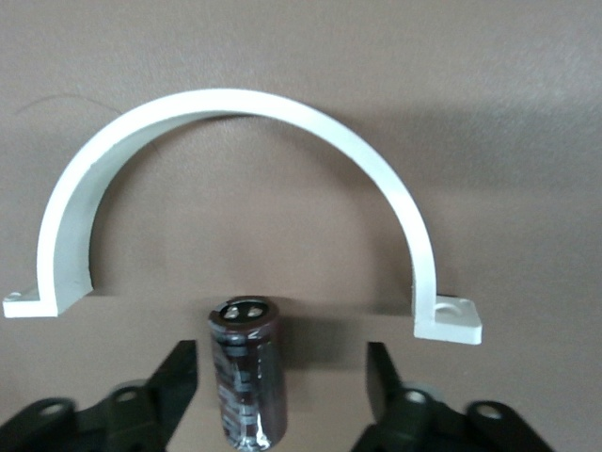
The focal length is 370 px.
**Question:** Which one is deeper in the image, the point at (76,353) or the white curved bracket located at (235,108)?
**Answer:** the point at (76,353)

**Question:** how far apart the point at (400,293) and the point at (76,353)
Use inches.
**Answer:** approximately 6.5 in

**Question:** Camera distance of the dark capacitor located at (246,372), in inches?
**Answer:** approximately 5.9 in

**Question:** The point at (320,208) or the point at (163,395): which one is nearer the camera?
**Answer:** the point at (163,395)

**Question:** How far off is the point at (92,125) from the white curved bracket located at (235,108), in inches?
**Answer:** approximately 2.8 in

